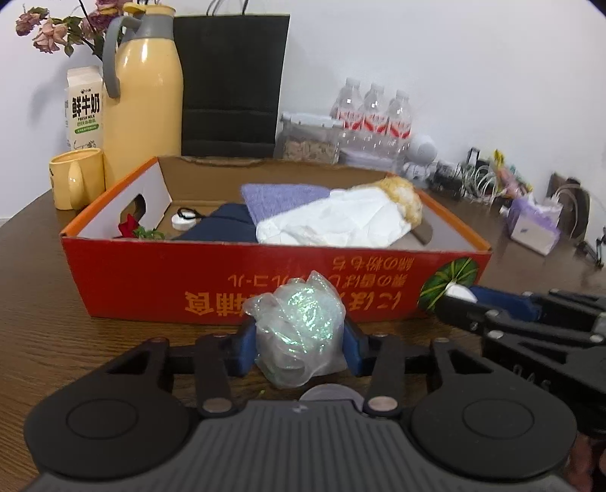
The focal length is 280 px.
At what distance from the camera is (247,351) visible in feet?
0.359

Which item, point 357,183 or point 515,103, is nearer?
point 357,183

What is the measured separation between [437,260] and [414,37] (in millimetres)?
650

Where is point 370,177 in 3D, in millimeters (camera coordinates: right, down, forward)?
(100, -108, 386)

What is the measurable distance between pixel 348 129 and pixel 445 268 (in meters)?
0.472

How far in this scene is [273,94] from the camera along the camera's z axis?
1.505 feet

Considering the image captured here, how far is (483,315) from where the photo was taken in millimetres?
135

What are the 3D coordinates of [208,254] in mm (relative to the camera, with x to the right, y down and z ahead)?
(-52, 1, 154)

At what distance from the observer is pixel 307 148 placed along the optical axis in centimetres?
50.6

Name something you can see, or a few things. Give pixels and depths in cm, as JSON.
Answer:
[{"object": "milk carton", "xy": [83, 106], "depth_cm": 34.7}, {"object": "white cloth", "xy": [333, 223], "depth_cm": 21.4}, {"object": "yellow mug", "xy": [76, 178], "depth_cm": 27.8}, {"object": "red cardboard box", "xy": [152, 280], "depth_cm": 15.9}, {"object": "yellow thermos", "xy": [146, 98], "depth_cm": 31.7}]

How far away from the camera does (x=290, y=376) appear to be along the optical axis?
0.413ft

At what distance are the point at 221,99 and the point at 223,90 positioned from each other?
0.059ft

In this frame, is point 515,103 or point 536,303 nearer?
point 536,303

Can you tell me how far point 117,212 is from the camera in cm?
21.2

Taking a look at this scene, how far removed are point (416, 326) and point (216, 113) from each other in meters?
0.479

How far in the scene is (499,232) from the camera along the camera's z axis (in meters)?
0.468

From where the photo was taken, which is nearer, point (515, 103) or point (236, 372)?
point (236, 372)

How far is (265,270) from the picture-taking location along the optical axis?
167 millimetres
